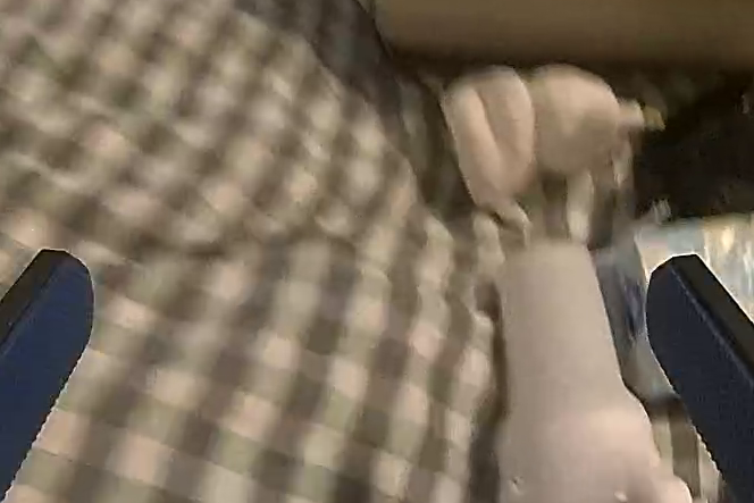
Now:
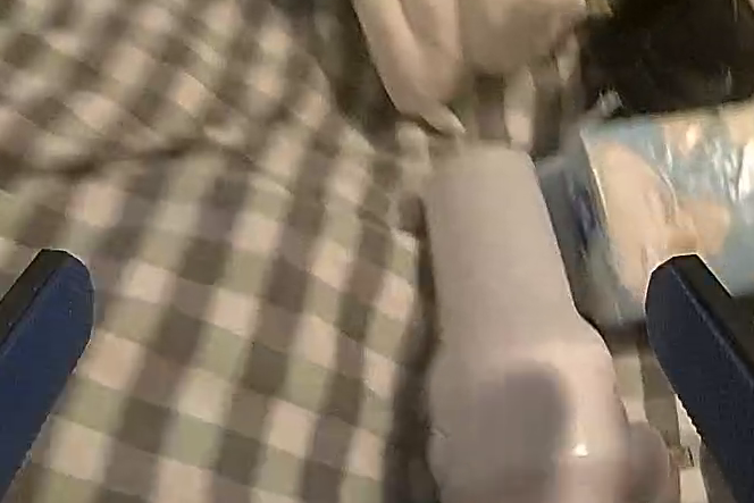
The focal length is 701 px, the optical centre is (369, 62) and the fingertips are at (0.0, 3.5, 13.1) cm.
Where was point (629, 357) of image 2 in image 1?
[663, 424]
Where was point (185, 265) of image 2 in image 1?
[309, 339]
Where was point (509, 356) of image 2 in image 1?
[565, 419]
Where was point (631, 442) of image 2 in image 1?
[662, 492]
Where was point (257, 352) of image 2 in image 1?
[366, 413]
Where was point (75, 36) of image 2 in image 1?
[201, 129]
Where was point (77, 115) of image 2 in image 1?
[208, 202]
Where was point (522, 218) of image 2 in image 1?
[580, 304]
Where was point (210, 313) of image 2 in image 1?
[330, 379]
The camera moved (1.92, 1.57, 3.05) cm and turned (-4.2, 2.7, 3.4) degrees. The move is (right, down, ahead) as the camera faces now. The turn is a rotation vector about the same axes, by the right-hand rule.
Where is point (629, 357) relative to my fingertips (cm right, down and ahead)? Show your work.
In image 1: (663, 424)
Lens distortion: too large to triangulate
Depth by eye: about 16.7 cm
Right of the camera: about 7.0 cm
Down from the camera: about 7.9 cm
Offset = (right, down, depth) - fingertips = (7.0, 7.9, 16.7) - (0.0, 3.5, 13.1) = (7.0, 4.4, 3.6) cm
Between the fingers? no
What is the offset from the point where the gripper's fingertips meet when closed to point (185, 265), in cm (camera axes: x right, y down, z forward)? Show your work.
In image 1: (309, 339)
Lens distortion: large, but it has little effect on this depth
With the camera's turn undone = (309, 339) rotated by (4.2, -2.7, -3.4) degrees = (292, 286)
Disparity in x = 292 - 185 = 107 px
Pixels from centre = 292 - 369 = -77 px
Depth = (focal length * move right - pixels from centre * move ahead) / disparity = (701 * 1.92 - (-77) * 3.05) / 107 = (1345.92 - (-234.85)) / 107 = 1580.77 / 107 = 14.8 cm
Right of the camera: about -4.1 cm
Down from the camera: about 4.5 cm
Offset = (right, down, depth) - fingertips = (-4.1, 4.5, 14.8) - (0.0, 3.5, 13.1) = (-4.1, 1.0, 1.7) cm
Between the fingers? maybe
